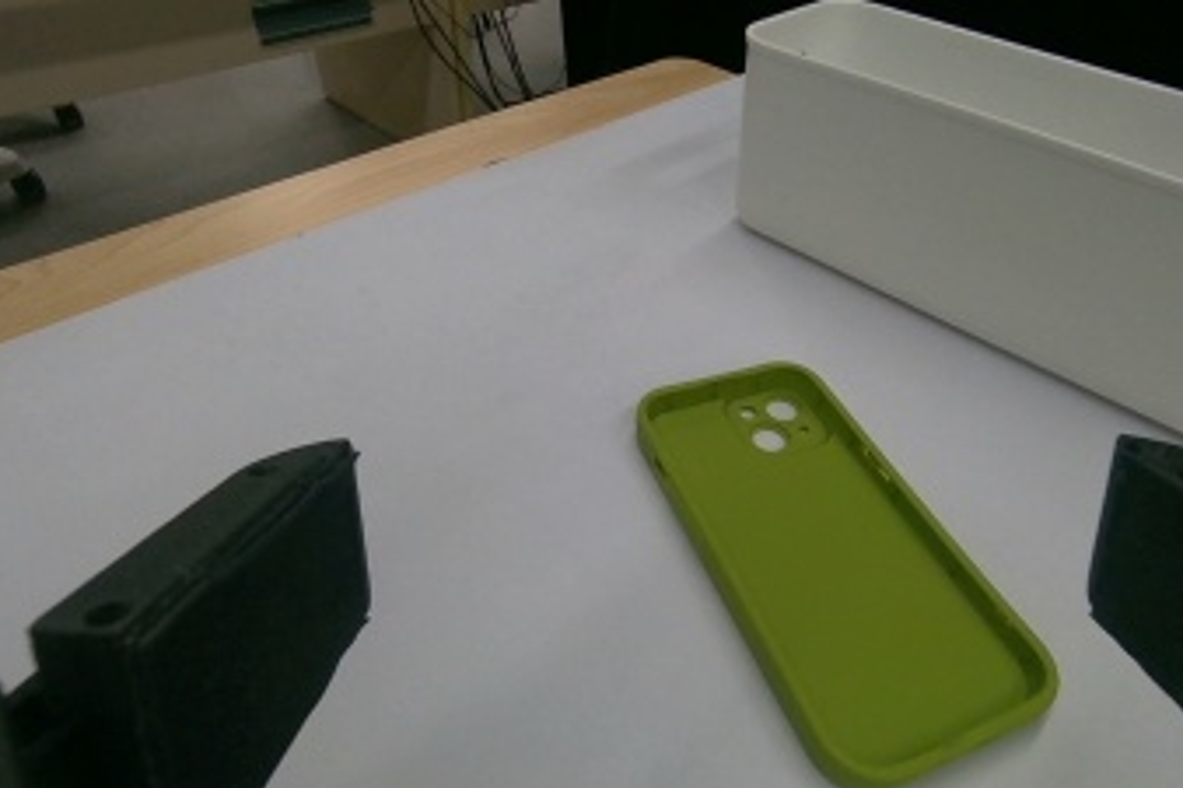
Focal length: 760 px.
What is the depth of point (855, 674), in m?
0.216
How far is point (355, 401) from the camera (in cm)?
28.7
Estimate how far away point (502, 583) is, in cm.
23.3
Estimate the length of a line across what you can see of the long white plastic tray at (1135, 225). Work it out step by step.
True size ≈ 13.0 cm
Opposite edges: (1025, 358), (1105, 71)
Size in pixels = sqrt((1105 - 1025)^2 + (358 - 71)^2) = 298 px
